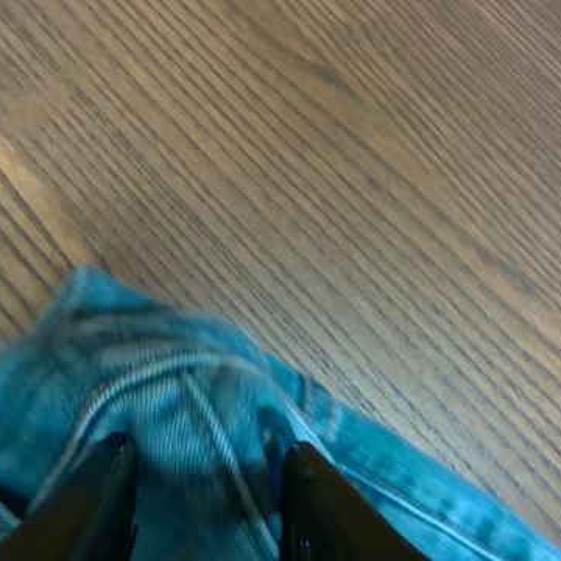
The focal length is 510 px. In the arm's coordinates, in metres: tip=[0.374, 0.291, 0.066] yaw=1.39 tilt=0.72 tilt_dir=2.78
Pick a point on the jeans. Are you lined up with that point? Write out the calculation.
Jeans: pixel (128, 365)
Going straight down, the gripper lands at: (174, 439)
Offset right in the picture ≈ -0.015 m
Offset up in the picture ≈ 0.023 m
Picture right, in the arm's axes = (cos(yaw), sin(yaw)) = (cos(1.39), sin(1.39)) = (0.180, 0.984)
Picture up, in the arm's axes = (-sin(yaw), cos(yaw)) = (-0.984, 0.180)
Move = offset right × picture right + offset up × picture up = -0.015 × (0.180, 0.984) + 0.023 × (-0.984, 0.180) = (-0.025, -0.011) m
Target = tip + move = (0.374, 0.291) + (-0.025, -0.011) = (0.349, 0.280) m
Length of the move = √((-0.025)² + (-0.011)²) = 0.027 m
Lined up (within 0.02 m)? 0.027 ≥ 0.02, so no
